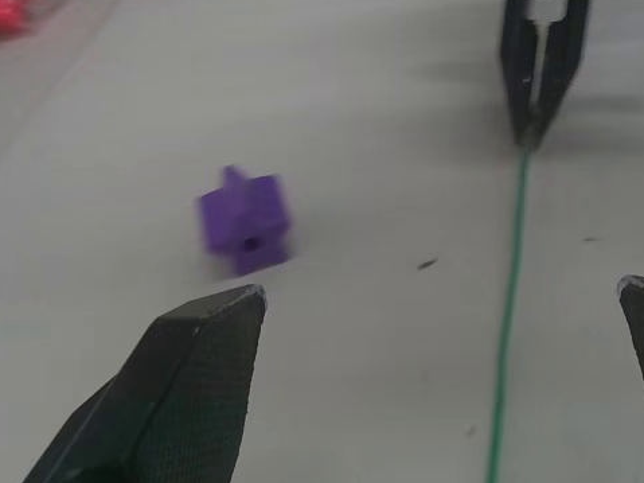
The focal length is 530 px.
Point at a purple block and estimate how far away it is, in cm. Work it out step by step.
Location: (244, 214)
Opposite edges: (204, 228), (286, 207)
Span in the image = sqrt((286 - 204)**2 + (228 - 207)**2) = 85 px
Actual span ~ 3.6 cm
Depth = focal length * actual span / span in the image = 530 * 3.6 / 85 = 22.4 cm
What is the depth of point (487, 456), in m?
0.157
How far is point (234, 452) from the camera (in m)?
0.087
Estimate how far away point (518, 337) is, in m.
0.183
